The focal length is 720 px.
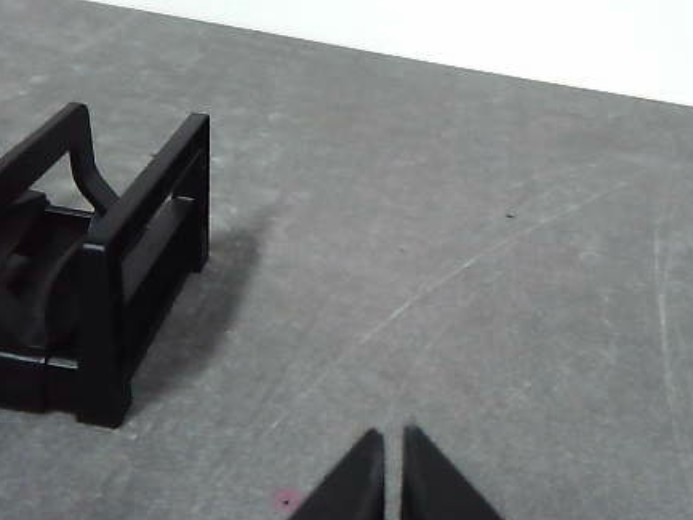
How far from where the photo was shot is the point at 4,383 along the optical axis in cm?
26.9

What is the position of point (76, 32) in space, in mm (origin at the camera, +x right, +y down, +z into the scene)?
(-227, -191, 632)

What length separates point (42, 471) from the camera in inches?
9.95

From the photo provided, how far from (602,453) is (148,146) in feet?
1.090

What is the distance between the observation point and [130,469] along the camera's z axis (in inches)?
10.14

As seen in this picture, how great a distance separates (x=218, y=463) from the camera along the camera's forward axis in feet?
0.865

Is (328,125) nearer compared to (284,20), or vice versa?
(328,125)

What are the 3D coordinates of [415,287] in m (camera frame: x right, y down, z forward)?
(0.036, 0.014, 0.374)

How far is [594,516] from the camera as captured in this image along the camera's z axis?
261 millimetres

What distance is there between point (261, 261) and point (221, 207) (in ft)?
0.193

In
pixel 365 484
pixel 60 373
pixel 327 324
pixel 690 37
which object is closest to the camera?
pixel 365 484

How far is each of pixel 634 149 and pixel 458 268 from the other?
271 mm

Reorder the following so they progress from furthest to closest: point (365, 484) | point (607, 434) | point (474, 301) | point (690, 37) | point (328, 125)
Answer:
point (690, 37), point (328, 125), point (474, 301), point (607, 434), point (365, 484)

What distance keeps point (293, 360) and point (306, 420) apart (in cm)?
3.6

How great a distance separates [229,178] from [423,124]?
18.5 centimetres

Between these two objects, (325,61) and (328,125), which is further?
(325,61)

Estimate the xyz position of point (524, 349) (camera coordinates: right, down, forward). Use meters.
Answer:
(0.085, 0.043, 0.340)

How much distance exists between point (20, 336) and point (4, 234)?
0.081m

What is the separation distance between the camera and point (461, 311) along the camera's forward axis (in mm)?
360

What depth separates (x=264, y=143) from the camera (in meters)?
0.500

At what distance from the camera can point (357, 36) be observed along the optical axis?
69.7 centimetres

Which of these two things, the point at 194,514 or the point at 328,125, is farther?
the point at 328,125

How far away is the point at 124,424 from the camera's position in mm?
275
